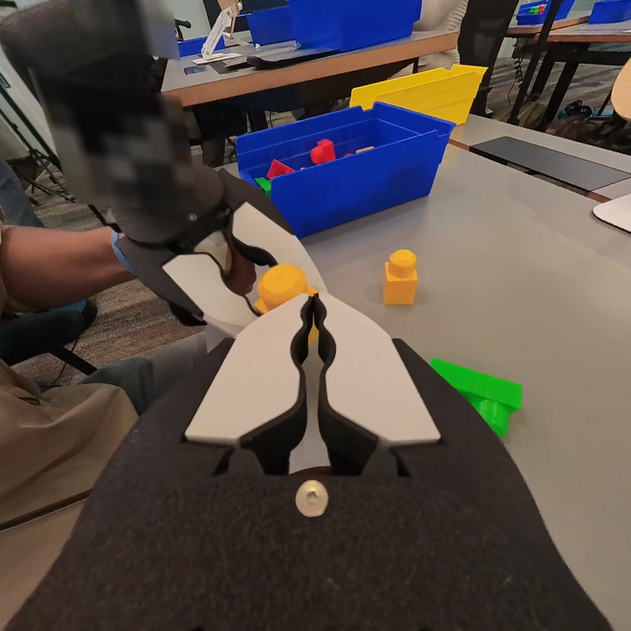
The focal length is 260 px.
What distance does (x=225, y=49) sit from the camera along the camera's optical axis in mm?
1283

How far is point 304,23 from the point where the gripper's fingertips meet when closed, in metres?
0.918

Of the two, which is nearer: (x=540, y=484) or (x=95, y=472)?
(x=540, y=484)

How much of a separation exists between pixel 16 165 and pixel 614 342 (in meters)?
5.067

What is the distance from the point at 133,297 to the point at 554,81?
15.038ft

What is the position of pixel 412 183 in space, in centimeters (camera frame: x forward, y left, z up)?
(42.1, -15.4, 21.1)

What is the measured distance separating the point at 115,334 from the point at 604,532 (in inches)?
65.60

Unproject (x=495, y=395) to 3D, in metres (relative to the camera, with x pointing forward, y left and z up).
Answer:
(0.194, -0.132, -0.059)

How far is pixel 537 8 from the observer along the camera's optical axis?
1931mm

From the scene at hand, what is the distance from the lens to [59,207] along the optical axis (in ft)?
8.323

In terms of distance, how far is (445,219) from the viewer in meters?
0.404

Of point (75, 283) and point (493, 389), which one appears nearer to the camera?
point (493, 389)

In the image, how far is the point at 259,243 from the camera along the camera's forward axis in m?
0.175

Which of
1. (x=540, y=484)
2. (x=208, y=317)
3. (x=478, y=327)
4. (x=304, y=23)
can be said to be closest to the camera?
(x=208, y=317)

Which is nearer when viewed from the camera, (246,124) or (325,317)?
(325,317)

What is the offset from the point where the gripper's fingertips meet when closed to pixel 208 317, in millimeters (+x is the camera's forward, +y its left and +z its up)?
(14, 63, -11)

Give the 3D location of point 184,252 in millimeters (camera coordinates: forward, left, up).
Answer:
(175, 86, 41)

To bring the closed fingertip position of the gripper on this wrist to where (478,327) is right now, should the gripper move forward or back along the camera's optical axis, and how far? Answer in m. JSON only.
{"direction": "forward", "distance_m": 0.128}

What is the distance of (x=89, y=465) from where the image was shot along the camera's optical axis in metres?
0.288

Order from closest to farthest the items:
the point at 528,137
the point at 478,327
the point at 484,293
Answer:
the point at 478,327 < the point at 484,293 < the point at 528,137

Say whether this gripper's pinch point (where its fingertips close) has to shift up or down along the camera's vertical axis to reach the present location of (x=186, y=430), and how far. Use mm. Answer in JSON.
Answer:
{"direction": "down", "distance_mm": 38}

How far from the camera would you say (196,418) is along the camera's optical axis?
6.8 centimetres

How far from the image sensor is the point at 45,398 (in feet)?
1.188

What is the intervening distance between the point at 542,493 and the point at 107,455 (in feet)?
1.358

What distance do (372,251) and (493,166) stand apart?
34.0 cm

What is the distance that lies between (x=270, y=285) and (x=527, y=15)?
3.216m

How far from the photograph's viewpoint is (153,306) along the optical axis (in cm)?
143.8
